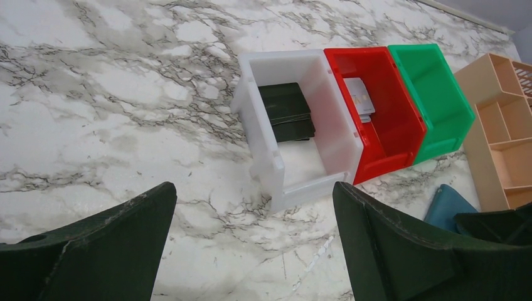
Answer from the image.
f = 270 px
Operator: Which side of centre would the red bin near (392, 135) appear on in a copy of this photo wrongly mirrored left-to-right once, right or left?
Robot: left
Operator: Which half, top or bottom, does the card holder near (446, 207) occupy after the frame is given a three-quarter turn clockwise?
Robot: top
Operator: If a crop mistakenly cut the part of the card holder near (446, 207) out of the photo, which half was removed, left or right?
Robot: right
